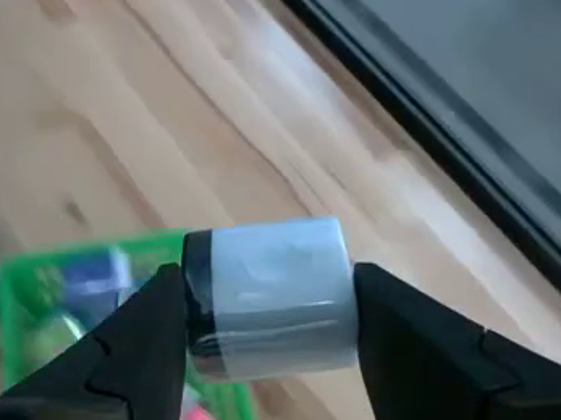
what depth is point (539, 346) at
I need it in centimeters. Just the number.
40.1
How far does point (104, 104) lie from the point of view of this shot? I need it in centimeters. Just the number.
39.8
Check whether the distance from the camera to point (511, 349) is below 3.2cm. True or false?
False.
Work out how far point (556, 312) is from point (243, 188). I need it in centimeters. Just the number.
25.7
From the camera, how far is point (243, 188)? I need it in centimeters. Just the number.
39.6
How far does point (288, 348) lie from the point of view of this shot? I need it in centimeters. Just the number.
10.3
